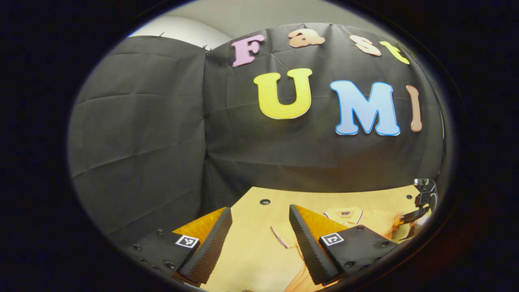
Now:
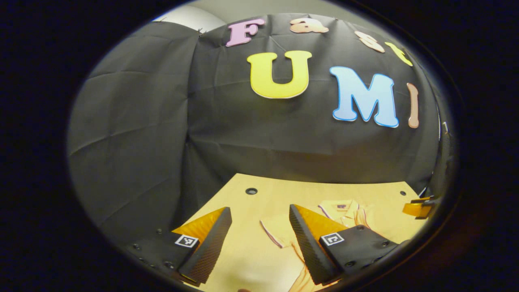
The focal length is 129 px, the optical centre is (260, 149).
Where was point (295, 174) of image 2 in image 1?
[305, 186]
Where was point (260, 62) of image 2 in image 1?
[266, 83]
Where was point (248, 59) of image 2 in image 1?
[254, 80]
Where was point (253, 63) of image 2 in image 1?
[259, 84]
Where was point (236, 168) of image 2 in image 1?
[252, 182]
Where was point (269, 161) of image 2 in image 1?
[281, 175]
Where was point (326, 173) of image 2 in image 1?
[333, 184]
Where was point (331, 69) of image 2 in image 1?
[332, 85]
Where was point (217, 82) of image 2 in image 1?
[229, 104]
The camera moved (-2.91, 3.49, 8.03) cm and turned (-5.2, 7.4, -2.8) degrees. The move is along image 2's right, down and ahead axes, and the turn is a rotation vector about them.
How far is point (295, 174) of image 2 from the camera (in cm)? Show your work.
Same point in image 1: (305, 186)
Lens distortion: too large to triangulate
Depth by eye ≈ 64.9 cm
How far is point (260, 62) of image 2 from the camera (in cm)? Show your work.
Same point in image 1: (266, 83)
Lens distortion: too large to triangulate
Depth by eye ≈ 54.6 cm
